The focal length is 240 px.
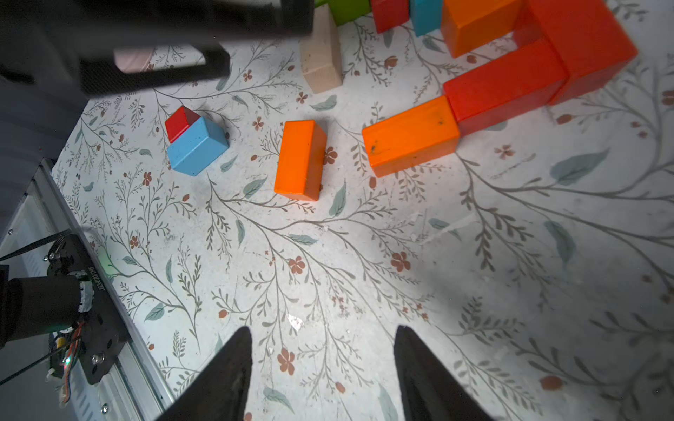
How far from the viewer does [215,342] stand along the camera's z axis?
226 mm

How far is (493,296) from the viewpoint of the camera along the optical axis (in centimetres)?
15.3

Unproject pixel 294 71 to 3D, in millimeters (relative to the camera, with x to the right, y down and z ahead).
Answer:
(-33, -131, 247)

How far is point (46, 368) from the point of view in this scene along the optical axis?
1.039 feet

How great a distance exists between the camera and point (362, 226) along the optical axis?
19.3 centimetres

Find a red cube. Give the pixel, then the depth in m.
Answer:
[180,122], 0.255 m

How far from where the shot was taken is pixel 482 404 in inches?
5.75

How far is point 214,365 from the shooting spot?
73 mm

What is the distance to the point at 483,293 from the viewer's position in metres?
0.155

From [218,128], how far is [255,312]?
18.4cm

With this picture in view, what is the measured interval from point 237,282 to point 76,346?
0.753 ft

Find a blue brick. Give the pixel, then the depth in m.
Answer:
(197, 146), 0.241 m

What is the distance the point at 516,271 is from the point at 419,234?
61 mm

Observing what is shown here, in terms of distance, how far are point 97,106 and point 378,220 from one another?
1.608 feet

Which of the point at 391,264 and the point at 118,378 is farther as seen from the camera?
the point at 118,378

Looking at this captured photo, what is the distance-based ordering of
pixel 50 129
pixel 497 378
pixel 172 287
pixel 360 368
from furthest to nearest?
pixel 50 129 > pixel 172 287 > pixel 360 368 > pixel 497 378

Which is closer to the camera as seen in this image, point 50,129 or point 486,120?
point 486,120

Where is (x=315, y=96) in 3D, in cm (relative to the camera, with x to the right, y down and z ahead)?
(-1.1, -10.0, 23.2)

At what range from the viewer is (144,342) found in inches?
10.27
